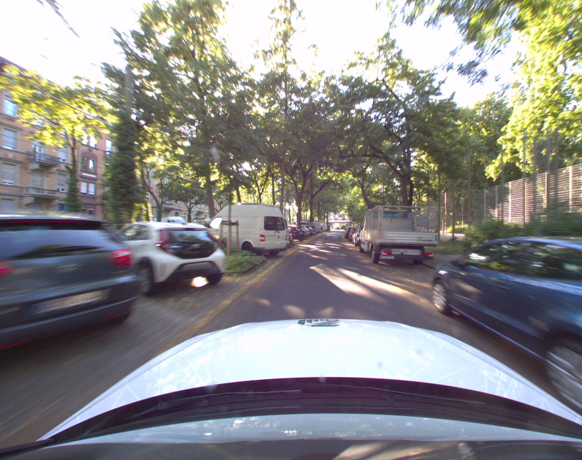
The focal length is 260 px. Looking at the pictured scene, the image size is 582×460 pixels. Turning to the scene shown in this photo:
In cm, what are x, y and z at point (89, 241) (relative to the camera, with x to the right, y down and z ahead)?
(-245, 13, 340)

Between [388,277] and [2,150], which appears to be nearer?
[388,277]

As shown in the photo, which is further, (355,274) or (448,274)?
(355,274)

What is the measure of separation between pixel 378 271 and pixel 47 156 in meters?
41.8

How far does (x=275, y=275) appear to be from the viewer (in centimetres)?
789

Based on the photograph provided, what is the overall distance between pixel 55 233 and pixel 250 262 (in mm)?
5925

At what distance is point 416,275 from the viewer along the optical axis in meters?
7.66

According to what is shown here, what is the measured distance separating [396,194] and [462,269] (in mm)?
20211

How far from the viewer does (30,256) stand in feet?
9.93

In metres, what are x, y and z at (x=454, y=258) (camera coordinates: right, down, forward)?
(2.55, 0.43, 3.75)

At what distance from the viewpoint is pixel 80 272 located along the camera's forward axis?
3.33m

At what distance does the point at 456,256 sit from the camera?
12.2ft

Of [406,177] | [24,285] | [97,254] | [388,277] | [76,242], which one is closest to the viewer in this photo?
[24,285]

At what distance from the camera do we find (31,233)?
3.15 metres

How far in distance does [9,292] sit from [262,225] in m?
8.72

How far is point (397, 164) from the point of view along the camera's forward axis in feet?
60.4

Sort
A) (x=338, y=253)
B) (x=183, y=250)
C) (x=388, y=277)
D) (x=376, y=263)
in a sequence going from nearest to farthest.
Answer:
1. (x=183, y=250)
2. (x=388, y=277)
3. (x=376, y=263)
4. (x=338, y=253)

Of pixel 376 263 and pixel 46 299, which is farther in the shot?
pixel 376 263

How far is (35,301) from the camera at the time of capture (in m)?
3.07

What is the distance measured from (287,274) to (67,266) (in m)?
5.46

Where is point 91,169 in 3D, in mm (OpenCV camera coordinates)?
(-28393, -8644, 39654)

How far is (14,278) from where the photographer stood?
2.93 metres

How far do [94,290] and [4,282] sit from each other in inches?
29.0
